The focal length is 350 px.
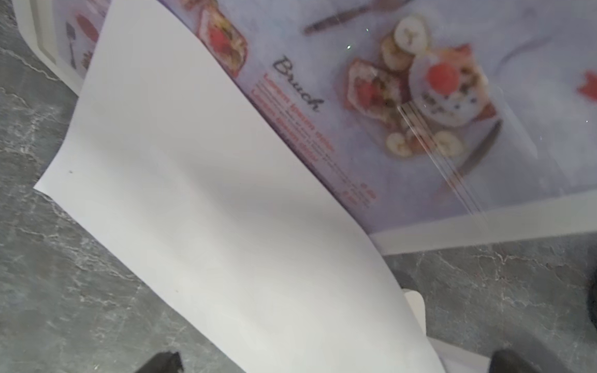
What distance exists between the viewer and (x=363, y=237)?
0.125 meters

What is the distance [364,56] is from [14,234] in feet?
0.648

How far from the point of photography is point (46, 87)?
192 mm

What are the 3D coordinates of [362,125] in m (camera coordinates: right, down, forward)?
(0.017, -0.015, 0.089)

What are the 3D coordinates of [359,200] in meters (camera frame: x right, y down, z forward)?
(0.020, 0.004, 0.112)

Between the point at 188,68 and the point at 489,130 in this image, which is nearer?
the point at 489,130

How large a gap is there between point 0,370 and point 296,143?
18.8 centimetres

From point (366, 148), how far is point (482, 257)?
245 millimetres

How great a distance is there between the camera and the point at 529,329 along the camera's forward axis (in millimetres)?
302

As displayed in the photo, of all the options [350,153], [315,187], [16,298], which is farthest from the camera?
[16,298]

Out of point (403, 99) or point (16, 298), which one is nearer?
point (403, 99)

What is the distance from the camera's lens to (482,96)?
0.065m

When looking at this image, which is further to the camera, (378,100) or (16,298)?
(16,298)

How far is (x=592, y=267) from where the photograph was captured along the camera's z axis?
332 millimetres

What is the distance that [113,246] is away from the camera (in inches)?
7.87

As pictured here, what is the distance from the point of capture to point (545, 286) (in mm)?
310

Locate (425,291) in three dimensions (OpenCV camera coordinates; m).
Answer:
(0.100, 0.077, 0.267)

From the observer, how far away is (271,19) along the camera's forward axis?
84 millimetres

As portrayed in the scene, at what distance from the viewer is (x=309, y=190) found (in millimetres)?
124

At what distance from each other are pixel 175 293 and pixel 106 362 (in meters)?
0.045

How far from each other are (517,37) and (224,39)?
73 mm

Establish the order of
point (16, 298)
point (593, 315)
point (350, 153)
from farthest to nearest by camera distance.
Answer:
point (593, 315) → point (16, 298) → point (350, 153)
